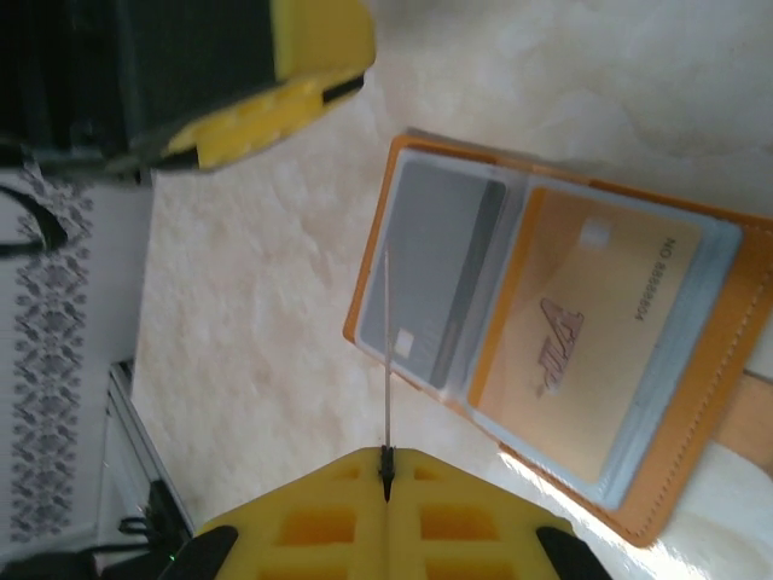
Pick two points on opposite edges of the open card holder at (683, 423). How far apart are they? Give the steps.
Physical size ≈ 15.8 cm
Edge pixels: (355, 291), (732, 389)
Size in the image = √((732 − 355)² + (389 − 291)²) = 390 px
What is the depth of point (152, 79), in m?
0.102
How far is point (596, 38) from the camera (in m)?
0.158
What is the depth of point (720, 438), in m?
0.133
